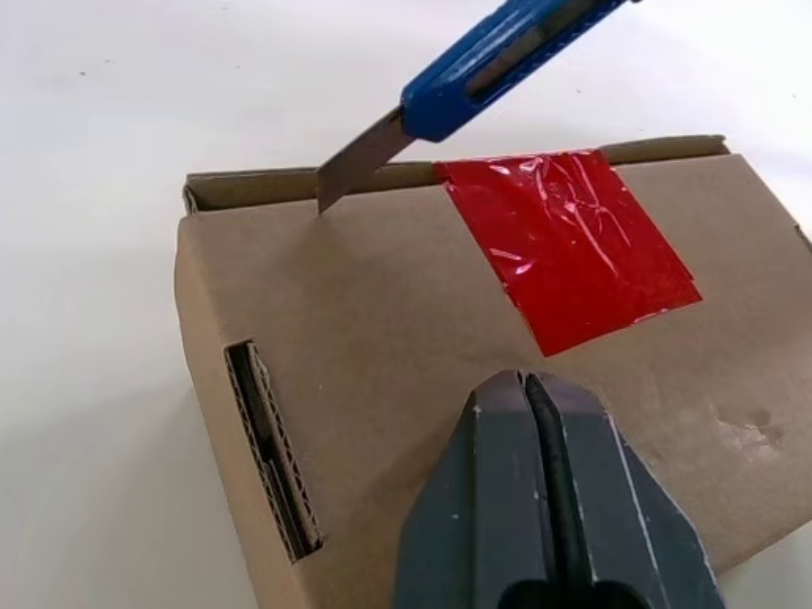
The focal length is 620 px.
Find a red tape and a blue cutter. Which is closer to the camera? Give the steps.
Red tape: at (570, 241), depth ≈ 13.2 cm
Blue cutter: at (505, 51), depth ≈ 9.4 cm
Depths: 9.4 < 13.2
Closer: blue cutter
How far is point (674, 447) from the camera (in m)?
0.110
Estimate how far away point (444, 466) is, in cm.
8.2
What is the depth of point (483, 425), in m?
0.085
